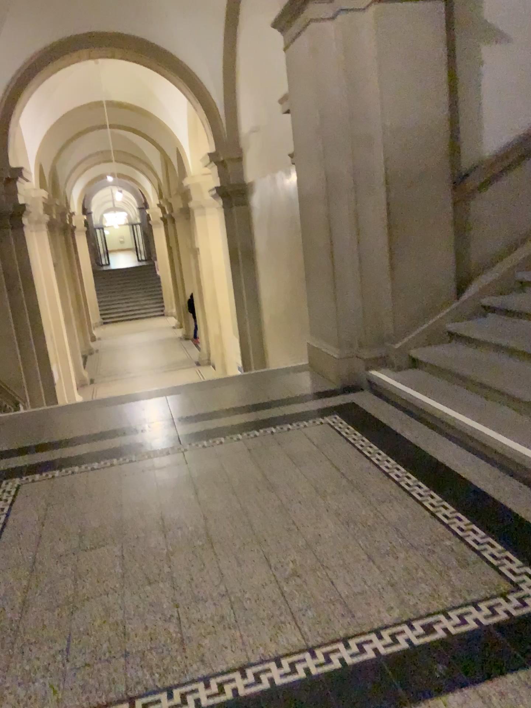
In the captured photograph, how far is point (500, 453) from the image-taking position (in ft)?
10.4

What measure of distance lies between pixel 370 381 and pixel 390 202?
136cm

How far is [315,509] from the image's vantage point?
2.93 m

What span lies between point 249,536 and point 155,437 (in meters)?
1.71

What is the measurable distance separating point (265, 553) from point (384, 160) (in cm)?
303

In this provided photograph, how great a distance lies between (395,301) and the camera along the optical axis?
453 cm

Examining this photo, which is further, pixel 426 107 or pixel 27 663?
pixel 426 107

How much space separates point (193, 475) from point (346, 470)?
0.90 m

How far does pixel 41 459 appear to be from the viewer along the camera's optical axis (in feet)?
13.2

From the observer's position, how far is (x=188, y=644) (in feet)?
6.76

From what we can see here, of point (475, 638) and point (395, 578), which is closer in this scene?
point (475, 638)

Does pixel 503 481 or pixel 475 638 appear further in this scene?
pixel 503 481

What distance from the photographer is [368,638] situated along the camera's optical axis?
78.5 inches

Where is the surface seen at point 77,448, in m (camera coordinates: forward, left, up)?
(4.19, 1.33, -0.73)

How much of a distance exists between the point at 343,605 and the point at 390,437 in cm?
171

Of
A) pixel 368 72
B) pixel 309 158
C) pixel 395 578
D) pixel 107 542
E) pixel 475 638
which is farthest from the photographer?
pixel 309 158

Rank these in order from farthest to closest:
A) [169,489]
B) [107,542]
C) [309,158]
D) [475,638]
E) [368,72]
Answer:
[309,158] > [368,72] > [169,489] > [107,542] > [475,638]

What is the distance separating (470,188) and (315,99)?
141 cm

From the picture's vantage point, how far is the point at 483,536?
252cm

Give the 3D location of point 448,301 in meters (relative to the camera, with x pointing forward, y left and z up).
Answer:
(4.66, -1.46, 0.36)

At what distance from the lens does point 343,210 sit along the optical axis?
14.9 ft

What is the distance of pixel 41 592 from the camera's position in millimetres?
2465

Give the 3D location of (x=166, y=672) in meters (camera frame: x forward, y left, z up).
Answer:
(1.94, 0.32, -1.07)
